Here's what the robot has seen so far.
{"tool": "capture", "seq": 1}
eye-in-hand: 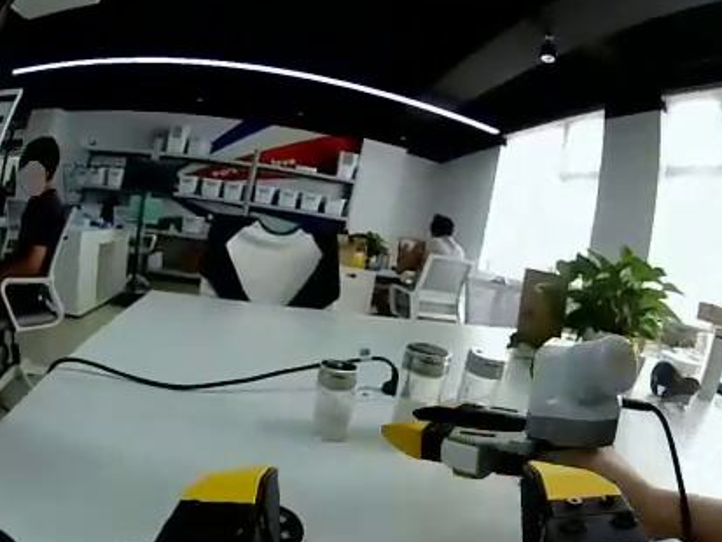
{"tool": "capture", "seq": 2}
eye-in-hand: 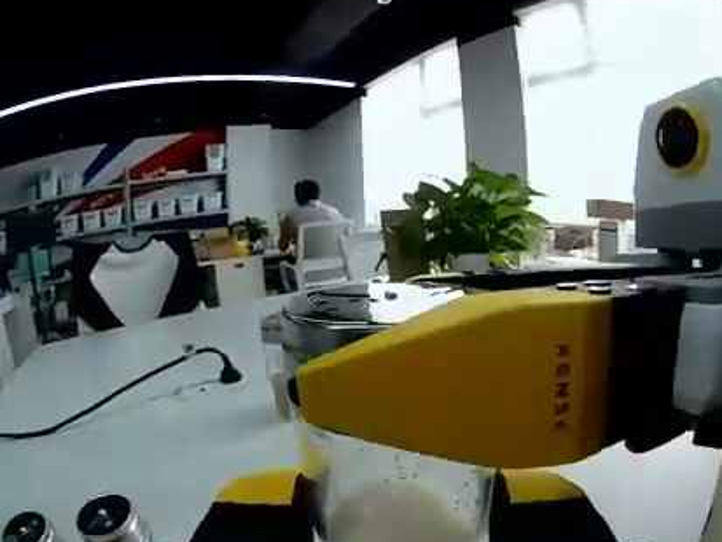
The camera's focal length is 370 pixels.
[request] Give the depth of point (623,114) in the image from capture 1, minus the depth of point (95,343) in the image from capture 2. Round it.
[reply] 161 centimeters
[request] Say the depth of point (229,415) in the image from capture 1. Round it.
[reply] Roughly 42 centimeters
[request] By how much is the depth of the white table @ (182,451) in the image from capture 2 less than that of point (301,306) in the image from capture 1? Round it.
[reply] 85 centimeters
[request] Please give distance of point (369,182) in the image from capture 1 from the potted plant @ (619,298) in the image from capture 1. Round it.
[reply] Roughly 491 centimeters
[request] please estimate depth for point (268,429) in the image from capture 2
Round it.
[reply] Roughly 41 centimeters
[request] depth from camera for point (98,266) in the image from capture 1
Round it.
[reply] Roughly 291 centimeters
